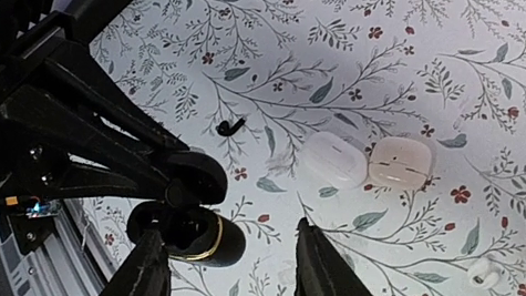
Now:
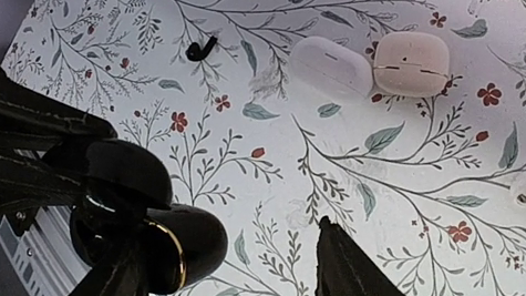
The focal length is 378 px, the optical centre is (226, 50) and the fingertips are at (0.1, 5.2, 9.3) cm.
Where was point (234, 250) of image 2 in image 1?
out of view
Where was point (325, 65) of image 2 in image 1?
[330, 156]
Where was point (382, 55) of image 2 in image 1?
[377, 154]
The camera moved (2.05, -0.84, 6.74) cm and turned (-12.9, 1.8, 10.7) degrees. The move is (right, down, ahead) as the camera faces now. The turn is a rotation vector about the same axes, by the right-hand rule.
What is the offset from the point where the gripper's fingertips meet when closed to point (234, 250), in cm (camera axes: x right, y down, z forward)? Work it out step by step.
Same point in image 1: out of view, so can't triangulate
Estimated depth ≈ 26.9 cm
Right of the camera ≈ 0.6 cm
Down from the camera ≈ 15.7 cm
From the fingertips = (right, down, depth) − fingertips = (0.6, 15.7, 26.9) − (0.1, 5.2, 9.3) = (0.5, 10.5, 17.6) cm
Between the fingers? no
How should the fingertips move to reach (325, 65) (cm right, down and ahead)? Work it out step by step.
Same point in image 1: (330, 156)
Lens distortion: too large to triangulate
Estimated depth ≈ 26.0 cm
Right of the camera ≈ 7.0 cm
Down from the camera ≈ 1.1 cm
From the fingertips = (right, down, depth) − fingertips = (7.0, 1.1, 26.0) − (0.1, 5.2, 9.3) = (6.9, -4.1, 16.7) cm
Between the fingers? no
